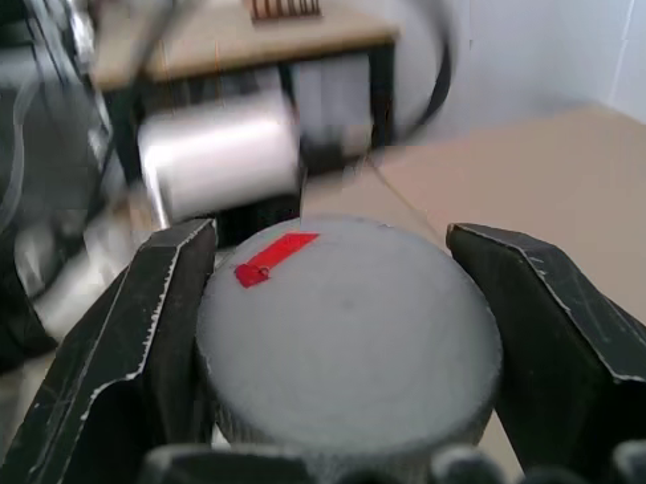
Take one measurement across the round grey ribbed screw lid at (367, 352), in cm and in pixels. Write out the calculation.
True span ~ 4.3 cm
Edges: (200, 352), (500, 352)
Span in pixels = 500 - 200 = 300 px
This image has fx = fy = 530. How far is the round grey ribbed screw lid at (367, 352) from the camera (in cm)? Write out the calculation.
Distance from the camera = focal length * true span / span in pixels = 530 * 4.3 / 300 = 7.6 cm
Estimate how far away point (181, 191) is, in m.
0.143
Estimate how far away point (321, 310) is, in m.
0.082
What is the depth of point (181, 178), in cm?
14.2
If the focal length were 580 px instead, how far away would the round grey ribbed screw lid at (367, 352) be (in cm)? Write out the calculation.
Distance from the camera = focal length * true span / span in pixels = 580 * 4.3 / 300 = 8.3 cm
